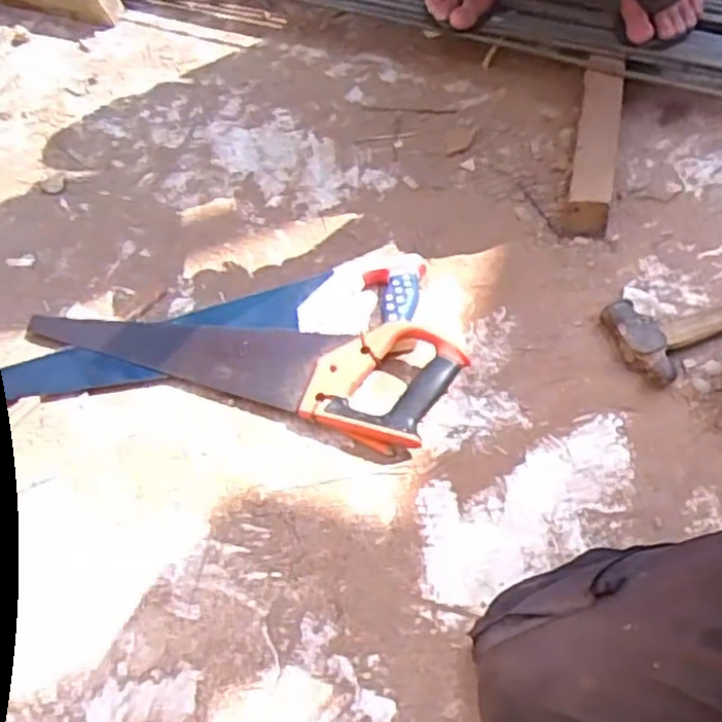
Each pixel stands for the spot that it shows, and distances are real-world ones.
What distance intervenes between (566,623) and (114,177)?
0.842 m

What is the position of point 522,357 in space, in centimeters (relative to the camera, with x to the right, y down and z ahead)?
(17.5, -0.4, 80.2)

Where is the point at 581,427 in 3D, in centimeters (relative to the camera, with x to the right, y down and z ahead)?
(22.2, 6.7, 74.5)

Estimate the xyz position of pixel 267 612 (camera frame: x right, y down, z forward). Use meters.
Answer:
(-0.083, 0.224, 0.659)

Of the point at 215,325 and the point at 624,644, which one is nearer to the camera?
the point at 624,644

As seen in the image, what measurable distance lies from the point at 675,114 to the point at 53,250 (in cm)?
83.8

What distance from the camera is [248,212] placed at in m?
0.969

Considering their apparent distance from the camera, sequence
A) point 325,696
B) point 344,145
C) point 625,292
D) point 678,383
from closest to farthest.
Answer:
point 325,696, point 678,383, point 625,292, point 344,145

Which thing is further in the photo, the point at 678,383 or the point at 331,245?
the point at 331,245

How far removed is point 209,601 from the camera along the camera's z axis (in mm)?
668

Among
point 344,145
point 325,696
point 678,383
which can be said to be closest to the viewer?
point 325,696

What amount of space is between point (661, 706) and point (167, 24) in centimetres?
121.8

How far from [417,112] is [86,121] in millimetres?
497

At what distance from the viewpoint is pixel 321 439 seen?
0.758 metres

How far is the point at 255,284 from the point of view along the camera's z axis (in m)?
0.903

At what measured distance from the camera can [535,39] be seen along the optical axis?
1.035m

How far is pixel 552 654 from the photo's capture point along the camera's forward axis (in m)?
0.494

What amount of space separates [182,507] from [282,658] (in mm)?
181

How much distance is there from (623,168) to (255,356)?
534mm

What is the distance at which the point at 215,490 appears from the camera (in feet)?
2.403

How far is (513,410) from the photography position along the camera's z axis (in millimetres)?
763

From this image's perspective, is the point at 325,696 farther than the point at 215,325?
No

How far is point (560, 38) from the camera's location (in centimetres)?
103.3
